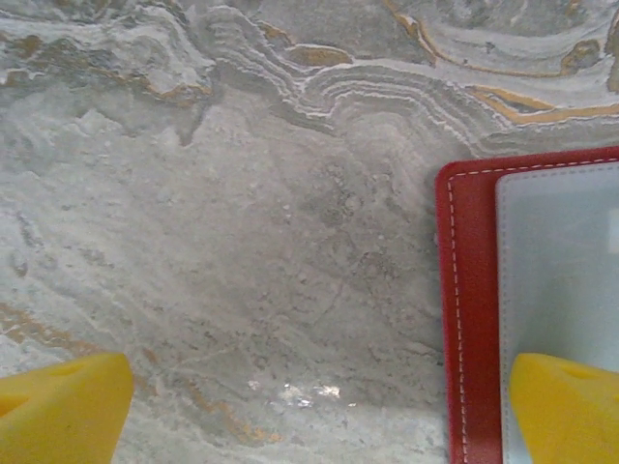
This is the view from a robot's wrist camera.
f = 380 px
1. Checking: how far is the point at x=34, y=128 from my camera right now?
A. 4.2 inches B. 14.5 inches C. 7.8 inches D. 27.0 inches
A
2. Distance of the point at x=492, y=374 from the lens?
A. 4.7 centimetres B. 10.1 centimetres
B
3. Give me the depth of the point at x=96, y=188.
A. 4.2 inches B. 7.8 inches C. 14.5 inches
A
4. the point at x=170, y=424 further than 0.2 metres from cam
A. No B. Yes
A
